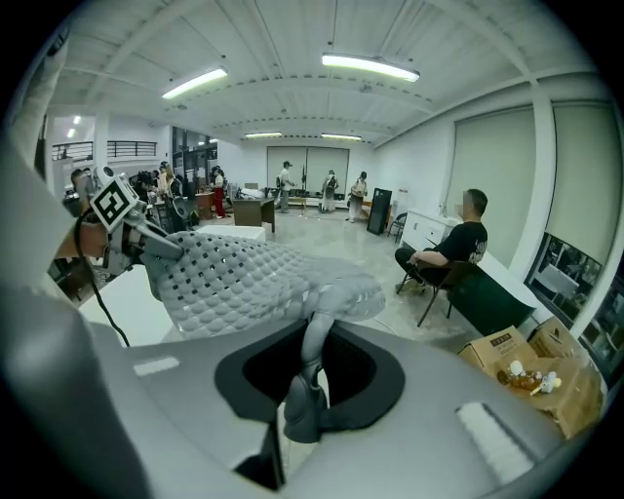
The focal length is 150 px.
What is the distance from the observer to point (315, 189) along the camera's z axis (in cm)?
542.3

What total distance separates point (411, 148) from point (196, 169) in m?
7.63

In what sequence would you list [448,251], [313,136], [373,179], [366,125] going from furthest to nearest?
[373,179]
[313,136]
[366,125]
[448,251]

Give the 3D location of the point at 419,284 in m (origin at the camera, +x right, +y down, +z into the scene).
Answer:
(1.236, 0.469, 1.475)

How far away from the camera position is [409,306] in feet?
4.09

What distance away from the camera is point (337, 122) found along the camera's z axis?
131.62 inches

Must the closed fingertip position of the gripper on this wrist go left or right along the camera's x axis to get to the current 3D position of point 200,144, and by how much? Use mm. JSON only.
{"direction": "left", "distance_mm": 4685}

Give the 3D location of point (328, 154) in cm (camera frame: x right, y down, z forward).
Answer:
(48.7, -334.7, 490.5)

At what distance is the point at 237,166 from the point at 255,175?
87.9 cm

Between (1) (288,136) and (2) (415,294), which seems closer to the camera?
(2) (415,294)

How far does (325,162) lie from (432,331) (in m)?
5.63

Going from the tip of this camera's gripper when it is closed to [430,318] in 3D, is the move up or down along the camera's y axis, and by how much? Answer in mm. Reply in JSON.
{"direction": "down", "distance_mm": 650}

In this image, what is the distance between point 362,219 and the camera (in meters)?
4.67

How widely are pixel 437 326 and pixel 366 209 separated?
14.111 ft

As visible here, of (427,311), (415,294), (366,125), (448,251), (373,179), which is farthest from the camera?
(373,179)

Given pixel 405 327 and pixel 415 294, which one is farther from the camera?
pixel 415 294

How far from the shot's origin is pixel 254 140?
4604mm

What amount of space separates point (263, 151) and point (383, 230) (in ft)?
16.39

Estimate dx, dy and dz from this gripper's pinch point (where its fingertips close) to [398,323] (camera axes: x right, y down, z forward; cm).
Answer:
(72.9, 63.0, 96.7)

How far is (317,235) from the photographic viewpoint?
2.98 meters

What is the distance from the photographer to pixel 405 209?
3.07 meters

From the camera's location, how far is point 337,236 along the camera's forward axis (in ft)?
9.93

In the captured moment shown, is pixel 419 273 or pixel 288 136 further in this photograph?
pixel 288 136

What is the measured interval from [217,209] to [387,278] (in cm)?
442.1

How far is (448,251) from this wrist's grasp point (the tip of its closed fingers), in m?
1.13

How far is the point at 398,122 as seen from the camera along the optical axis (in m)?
2.77

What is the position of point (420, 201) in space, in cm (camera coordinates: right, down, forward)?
(222.2, -90.9, 260.9)
